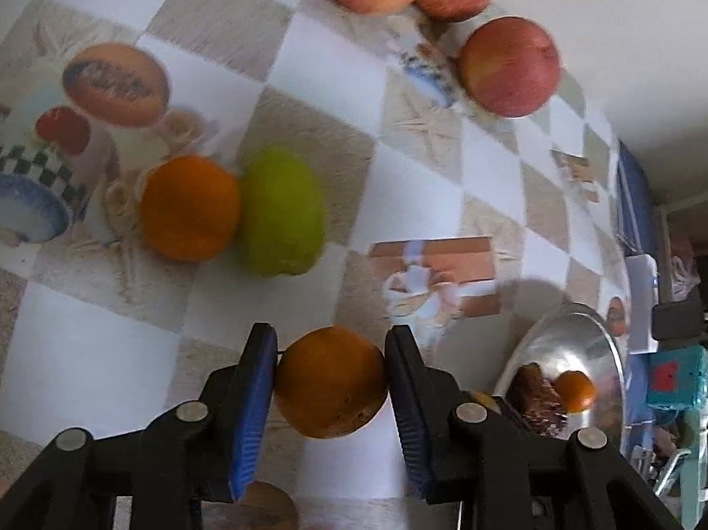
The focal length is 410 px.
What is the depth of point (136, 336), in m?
0.144
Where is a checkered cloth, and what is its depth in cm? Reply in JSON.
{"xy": [69, 324], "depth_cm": 13.1}
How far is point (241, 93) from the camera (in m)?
0.185
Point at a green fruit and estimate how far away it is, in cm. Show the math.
Pixel: (284, 207)
Opposite edges: (280, 274), (285, 149)
Size in the image = sqrt((285 - 280)^2 + (274 - 149)^2) = 125 px
Physical size ≈ 4.9 cm
Depth = focal length * physical size / size in the image = 410 * 4.9 / 125 = 16.1 cm
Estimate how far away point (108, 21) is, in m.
0.159
